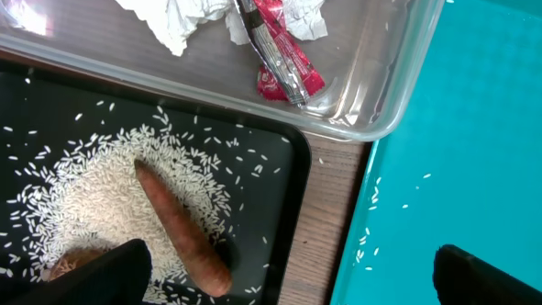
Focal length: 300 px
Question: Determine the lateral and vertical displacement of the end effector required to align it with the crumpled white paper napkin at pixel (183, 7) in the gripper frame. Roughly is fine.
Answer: Left: 7cm and up: 7cm

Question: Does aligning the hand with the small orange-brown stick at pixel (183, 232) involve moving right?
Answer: No

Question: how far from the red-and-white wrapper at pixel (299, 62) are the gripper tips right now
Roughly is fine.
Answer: Approximately 15cm

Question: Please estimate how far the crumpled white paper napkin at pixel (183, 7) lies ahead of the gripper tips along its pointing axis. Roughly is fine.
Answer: Approximately 14cm

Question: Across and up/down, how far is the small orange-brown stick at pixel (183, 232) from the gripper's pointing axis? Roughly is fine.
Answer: Left: 8cm and down: 9cm

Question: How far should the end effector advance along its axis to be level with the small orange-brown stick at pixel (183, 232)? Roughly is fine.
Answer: Approximately 11cm

